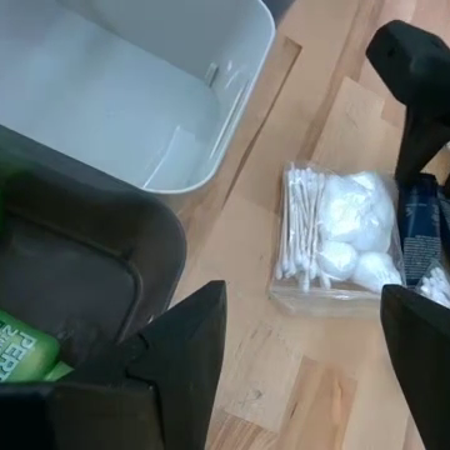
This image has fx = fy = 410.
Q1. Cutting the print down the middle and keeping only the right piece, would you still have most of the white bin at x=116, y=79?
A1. no

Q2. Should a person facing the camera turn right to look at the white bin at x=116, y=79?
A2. yes

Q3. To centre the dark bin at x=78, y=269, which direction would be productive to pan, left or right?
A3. left

